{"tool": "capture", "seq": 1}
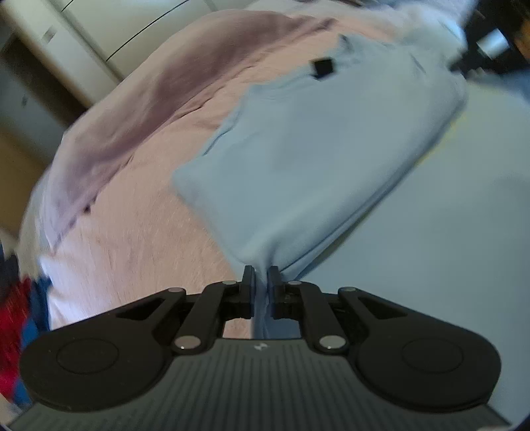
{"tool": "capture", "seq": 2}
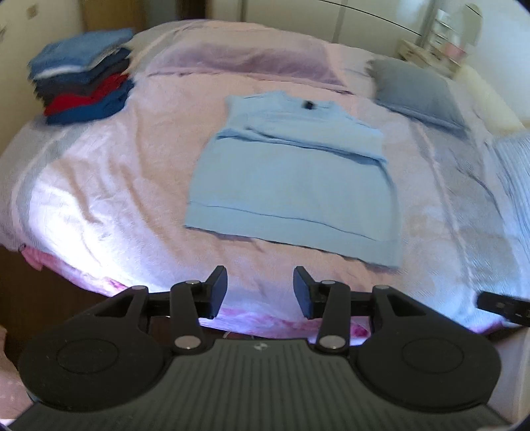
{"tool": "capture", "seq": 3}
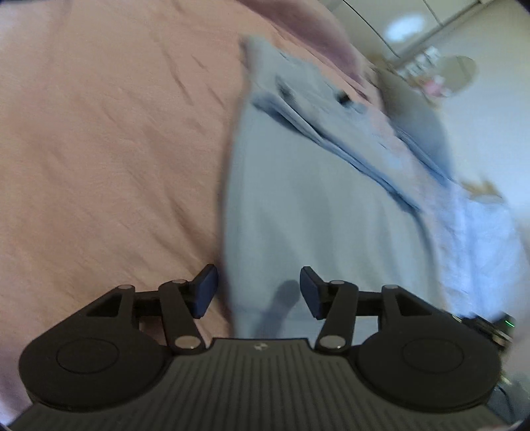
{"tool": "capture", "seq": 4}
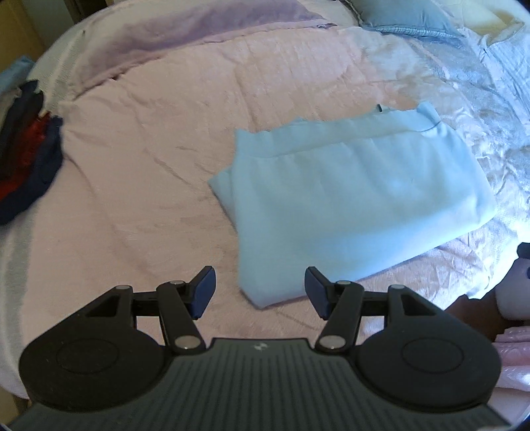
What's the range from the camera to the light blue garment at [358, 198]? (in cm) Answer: The camera is 33.4 cm from the light blue garment at [358, 198].
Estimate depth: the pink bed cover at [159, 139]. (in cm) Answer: 39.5 cm.
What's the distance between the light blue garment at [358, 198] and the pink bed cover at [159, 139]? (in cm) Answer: ~34.3 cm
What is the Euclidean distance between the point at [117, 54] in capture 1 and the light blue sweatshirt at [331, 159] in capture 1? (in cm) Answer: Close to 178.6 cm.
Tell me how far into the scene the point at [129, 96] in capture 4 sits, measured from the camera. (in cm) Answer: Maybe 45.0 cm.
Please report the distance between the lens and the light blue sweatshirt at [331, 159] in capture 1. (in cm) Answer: It's 20.7 cm away.
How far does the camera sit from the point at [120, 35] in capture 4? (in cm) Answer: 44.7 cm from the camera.
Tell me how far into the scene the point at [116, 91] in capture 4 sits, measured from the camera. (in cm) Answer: About 46.1 cm from the camera.
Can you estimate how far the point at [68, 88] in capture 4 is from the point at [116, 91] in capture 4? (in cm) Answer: 18.6 cm or so.
